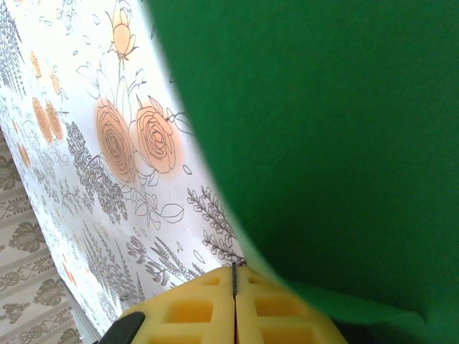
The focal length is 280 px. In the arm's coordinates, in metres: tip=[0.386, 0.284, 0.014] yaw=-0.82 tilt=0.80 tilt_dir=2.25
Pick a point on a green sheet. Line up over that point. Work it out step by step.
Green sheet: pixel (323, 103)
Spot straight below the gripper: (238, 276)
Offset right in the picture: about 0.026 m
Offset up in the picture: about 0.060 m
Picture right, in the arm's axes = (cos(yaw), sin(yaw)) = (cos(-0.82), sin(-0.82)) = (0.682, -0.731)
Picture up, in the arm's axes = (-sin(yaw), cos(yaw)) = (0.731, 0.682)
Move = offset right * picture right + offset up * picture up = 0.026 * (0.682, -0.731) + 0.060 * (0.731, 0.682) = (0.062, 0.022) m
Target = tip + move = (0.386, 0.284) + (0.062, 0.022) = (0.448, 0.306) m
Distance to move = sqrt(0.062^2 + 0.022^2) = 0.066 m
Lined up before the move (within 0.02 m)? 0.066 >= 0.02, so no
